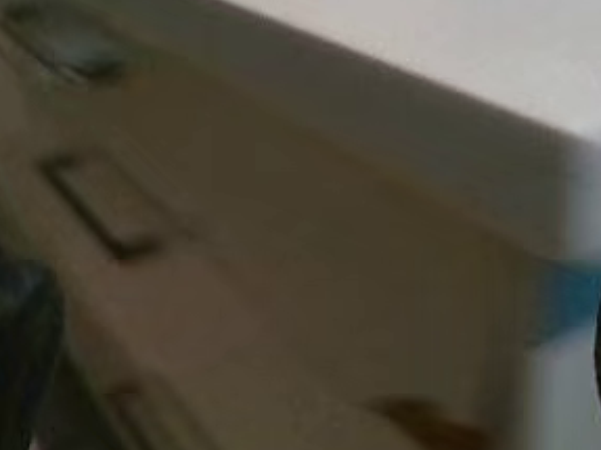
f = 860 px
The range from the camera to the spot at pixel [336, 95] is 9.9 inches.
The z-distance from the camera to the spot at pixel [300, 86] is 10.5 inches.
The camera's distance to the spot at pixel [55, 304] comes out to 4.0 inches.
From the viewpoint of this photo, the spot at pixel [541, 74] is 8.2 inches away.
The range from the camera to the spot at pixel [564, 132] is 7.2 inches.
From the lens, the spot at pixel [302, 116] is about 10.7 inches away.
